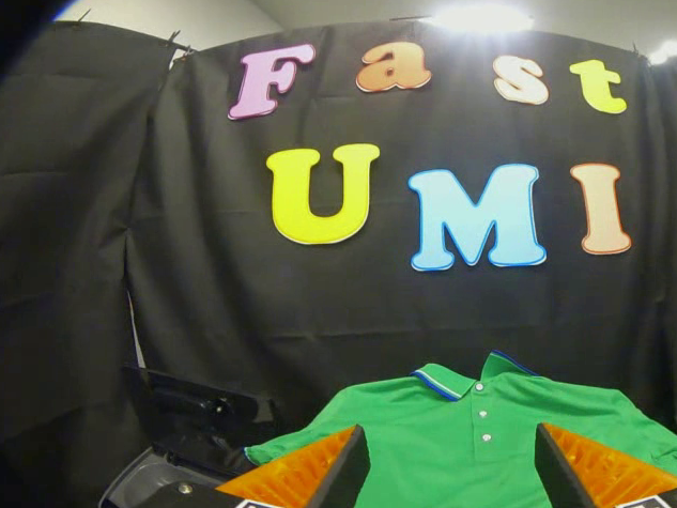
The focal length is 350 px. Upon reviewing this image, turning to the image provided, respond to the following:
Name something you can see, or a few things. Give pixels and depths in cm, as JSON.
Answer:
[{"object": "dark lid", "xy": [193, 416], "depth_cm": 49.7}, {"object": "green polo shirt", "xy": [459, 470], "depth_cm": 23.6}]

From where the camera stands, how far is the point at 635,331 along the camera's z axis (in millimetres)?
673

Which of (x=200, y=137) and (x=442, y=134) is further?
(x=200, y=137)

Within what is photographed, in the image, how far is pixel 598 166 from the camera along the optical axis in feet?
2.430

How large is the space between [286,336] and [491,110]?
0.935m

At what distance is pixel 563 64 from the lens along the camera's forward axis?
0.802 metres

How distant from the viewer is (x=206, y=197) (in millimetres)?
1021

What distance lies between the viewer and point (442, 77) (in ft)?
3.023

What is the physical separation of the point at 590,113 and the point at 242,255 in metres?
1.124

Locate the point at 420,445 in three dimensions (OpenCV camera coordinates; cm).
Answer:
(6.6, 21.3, 28.8)

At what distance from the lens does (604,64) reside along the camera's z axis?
74.4 cm

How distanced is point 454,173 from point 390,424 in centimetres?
77.1

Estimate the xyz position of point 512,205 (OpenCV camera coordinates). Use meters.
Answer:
(0.448, -0.155, 0.834)

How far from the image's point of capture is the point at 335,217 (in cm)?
98.5

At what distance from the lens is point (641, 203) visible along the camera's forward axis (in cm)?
68.1

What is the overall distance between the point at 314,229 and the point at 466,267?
0.437m

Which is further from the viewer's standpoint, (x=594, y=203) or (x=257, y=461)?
(x=594, y=203)

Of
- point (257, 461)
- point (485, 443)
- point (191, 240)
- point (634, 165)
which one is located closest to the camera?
point (485, 443)
